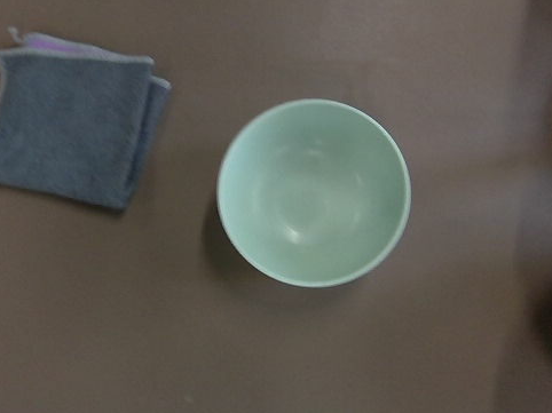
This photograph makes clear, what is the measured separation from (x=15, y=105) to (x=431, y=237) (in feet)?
1.180

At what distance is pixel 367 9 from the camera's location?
1.500 feet

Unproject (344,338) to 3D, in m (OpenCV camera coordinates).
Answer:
(0.054, 0.104, 0.425)

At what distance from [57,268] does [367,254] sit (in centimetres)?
24.6

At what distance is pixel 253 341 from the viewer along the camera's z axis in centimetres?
42.1

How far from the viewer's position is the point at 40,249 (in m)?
0.422

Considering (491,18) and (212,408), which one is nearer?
(212,408)

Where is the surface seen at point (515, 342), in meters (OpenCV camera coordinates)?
(0.189, 0.107, 0.429)

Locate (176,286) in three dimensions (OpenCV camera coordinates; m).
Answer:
(-0.080, 0.064, 0.423)

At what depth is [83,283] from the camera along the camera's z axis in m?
0.421

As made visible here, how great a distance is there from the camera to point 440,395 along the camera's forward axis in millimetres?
422

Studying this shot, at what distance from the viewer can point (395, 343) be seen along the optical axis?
426 millimetres

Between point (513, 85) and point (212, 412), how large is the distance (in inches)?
14.35

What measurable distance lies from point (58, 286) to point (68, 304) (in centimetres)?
1.7

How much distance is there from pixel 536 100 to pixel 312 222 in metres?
0.216

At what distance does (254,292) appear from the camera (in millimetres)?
425

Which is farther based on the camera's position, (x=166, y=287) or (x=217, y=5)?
(x=217, y=5)

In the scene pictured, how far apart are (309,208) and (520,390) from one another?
216 millimetres

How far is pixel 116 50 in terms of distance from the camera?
0.445m

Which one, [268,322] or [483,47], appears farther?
[483,47]

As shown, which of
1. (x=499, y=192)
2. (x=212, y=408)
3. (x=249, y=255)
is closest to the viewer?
(x=249, y=255)

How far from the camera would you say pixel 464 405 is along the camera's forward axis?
1.385 ft

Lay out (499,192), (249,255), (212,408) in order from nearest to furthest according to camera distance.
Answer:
(249,255) → (212,408) → (499,192)
